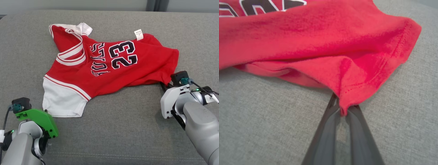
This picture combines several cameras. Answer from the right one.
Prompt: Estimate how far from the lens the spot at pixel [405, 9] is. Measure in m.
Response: 0.192

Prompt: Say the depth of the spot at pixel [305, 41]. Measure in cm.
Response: 11.6

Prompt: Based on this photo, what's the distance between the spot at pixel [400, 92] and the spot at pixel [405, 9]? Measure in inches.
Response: 7.1

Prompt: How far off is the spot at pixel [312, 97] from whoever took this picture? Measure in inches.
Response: 4.6

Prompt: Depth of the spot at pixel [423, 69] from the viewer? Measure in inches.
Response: 4.9

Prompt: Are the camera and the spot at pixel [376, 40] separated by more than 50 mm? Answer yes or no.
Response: yes

